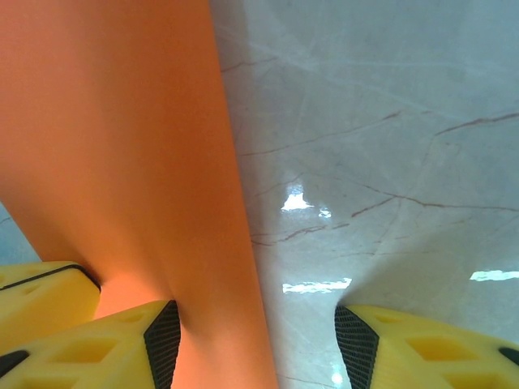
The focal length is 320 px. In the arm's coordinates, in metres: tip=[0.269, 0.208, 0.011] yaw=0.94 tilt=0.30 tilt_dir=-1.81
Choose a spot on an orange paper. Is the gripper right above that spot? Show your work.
Orange paper: pixel (121, 162)
Spot straight below the gripper: (262, 310)
Gap right in the image ≈ -0.034 m
Gap up in the image ≈ 0.045 m
Image right, in the arm's axes = (cos(yaw), sin(yaw)) = (cos(0.94), sin(0.94)) = (0.590, 0.808)
Image up, in the arm's axes = (-sin(yaw), cos(yaw)) = (-0.808, 0.590)
Move = gap right · image right + gap up · image up = -0.034 · (0.590, 0.808) + 0.045 · (-0.808, 0.590) = (-0.056, -0.001) m
New position = tip + move = (0.269, 0.208) + (-0.056, -0.001) = (0.213, 0.207) m
Length of the move = √((-0.056)² + (-0.001)²) = 0.056 m
Lined up (within 0.02 m)? 0.056 ≥ 0.02, so no
